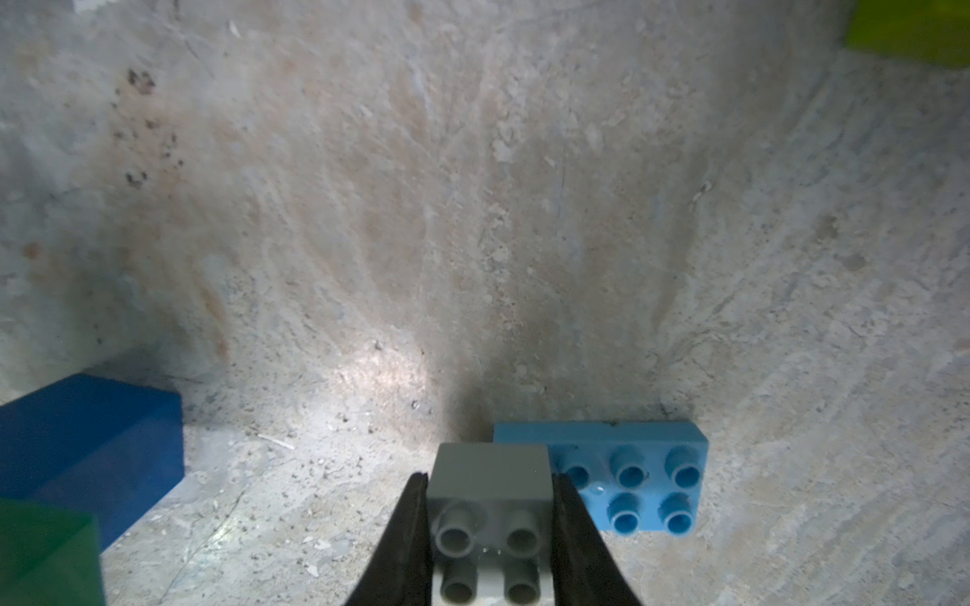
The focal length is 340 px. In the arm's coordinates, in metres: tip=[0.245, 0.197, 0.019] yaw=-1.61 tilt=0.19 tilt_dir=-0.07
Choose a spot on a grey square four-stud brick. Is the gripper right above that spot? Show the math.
Grey square four-stud brick: at (490, 504)
Going straight down, the gripper lands at: (496, 493)
Gap right in the image ≈ -0.001 m
Gap up in the image ≈ 0.008 m (as if seen from straight overhead; perspective puts the point's pixel below the landing spot)
Image right, in the arm's axes = (cos(yaw), sin(yaw)) = (cos(-1.61), sin(-1.61)) = (-0.039, -0.999)
Image up, in the arm's axes = (-sin(yaw), cos(yaw)) = (0.999, -0.039)
Move = gap right · image right + gap up · image up = -0.001 · (-0.039, -0.999) + 0.008 · (0.999, -0.039) = (0.008, 0.001) m
Goal = tip + move = (0.245, 0.197) + (0.008, 0.001) = (0.253, 0.198) m
Length of the move = √(0.008² + 0.001²) = 0.008 m
Lined up (within 0.02 m)? 0.008 < 0.02, so yes
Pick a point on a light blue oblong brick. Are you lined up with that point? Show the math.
Light blue oblong brick: at (625, 483)
Going straight down, the gripper lands at: (496, 493)
Gap right in the image ≈ 0.038 m
Gap up in the image ≈ -0.003 m
Image right, in the arm's axes = (cos(yaw), sin(yaw)) = (cos(-1.61), sin(-1.61)) = (-0.039, -0.999)
Image up, in the arm's axes = (-sin(yaw), cos(yaw)) = (0.999, -0.039)
Move = gap right · image right + gap up · image up = 0.038 · (-0.039, -0.999) + (-0.003) · (0.999, -0.039) = (-0.004, -0.038) m
Goal = tip + move = (0.245, 0.197) + (-0.004, -0.038) = (0.241, 0.159) m
Length of the move = √((-0.004)² + (-0.038)²) = 0.038 m
Lined up (within 0.02 m)? 0.038 ≥ 0.02, so no
